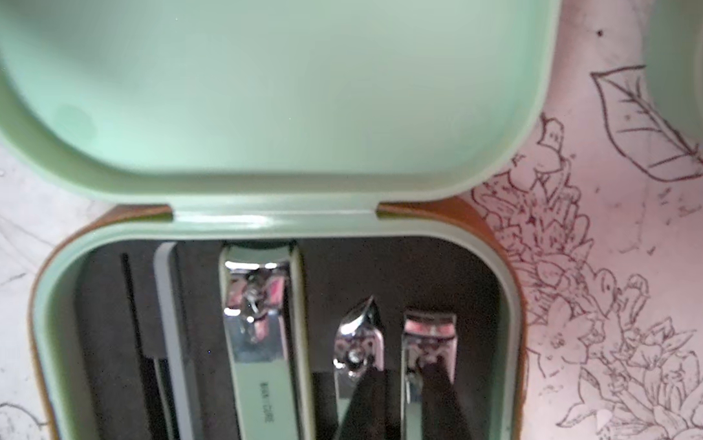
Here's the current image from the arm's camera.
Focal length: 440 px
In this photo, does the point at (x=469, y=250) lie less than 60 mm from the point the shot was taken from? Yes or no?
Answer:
no
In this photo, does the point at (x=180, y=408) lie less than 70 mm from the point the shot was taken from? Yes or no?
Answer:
no
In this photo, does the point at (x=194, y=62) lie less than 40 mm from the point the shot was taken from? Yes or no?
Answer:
no
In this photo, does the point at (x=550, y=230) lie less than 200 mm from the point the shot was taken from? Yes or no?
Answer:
yes
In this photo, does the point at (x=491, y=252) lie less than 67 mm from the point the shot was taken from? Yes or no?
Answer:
no
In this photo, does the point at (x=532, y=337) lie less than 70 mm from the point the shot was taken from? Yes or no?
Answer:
no
